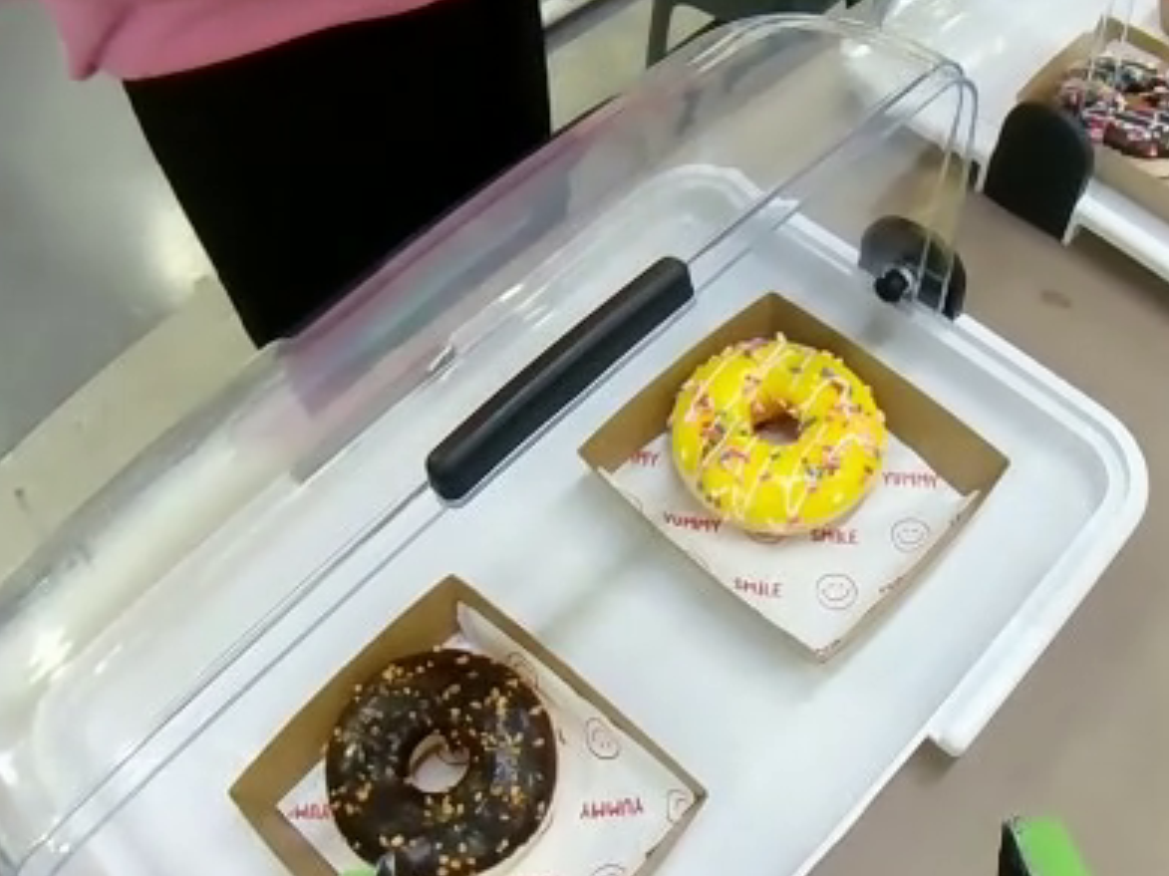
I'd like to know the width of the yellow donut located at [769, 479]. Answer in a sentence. The yellow donut located at [769, 479] is roughly 90 mm across.
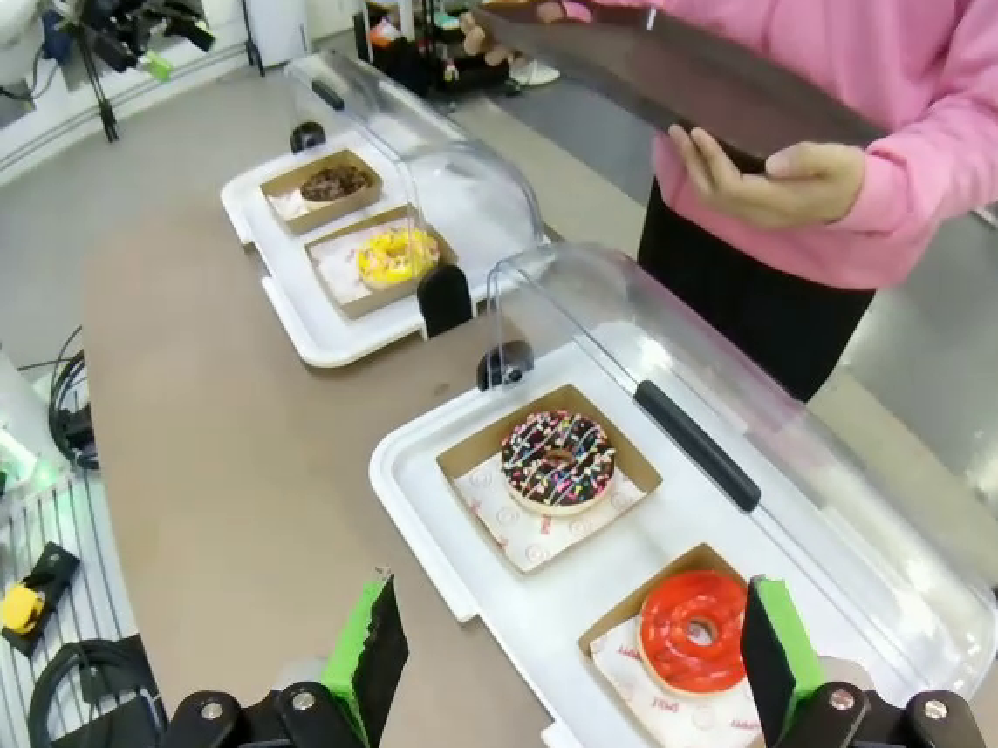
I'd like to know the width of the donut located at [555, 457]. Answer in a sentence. The donut located at [555, 457] is roughly 88 mm across.
